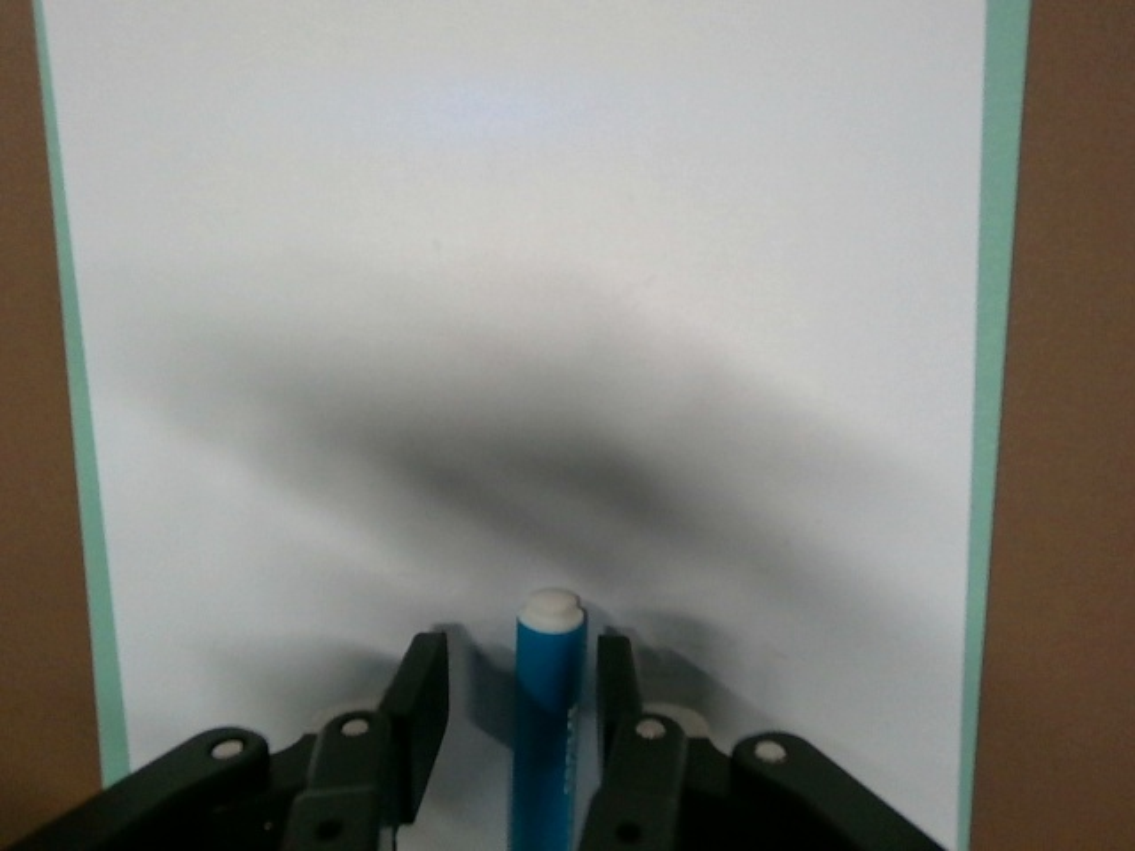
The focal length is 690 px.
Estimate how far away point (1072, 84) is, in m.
0.151
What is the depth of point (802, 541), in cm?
16.3
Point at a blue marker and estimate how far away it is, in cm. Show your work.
Position in the image: (547, 727)
Edges: (515, 720), (577, 721)
Apparent span = √((577 − 515)² + (721 − 720)²) = 62 px
Real span ≈ 1.5 cm
Depth = focal length × real span / apparent span = 690 × 1.5 / 62 = 16.7 cm
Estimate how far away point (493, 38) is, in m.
0.152
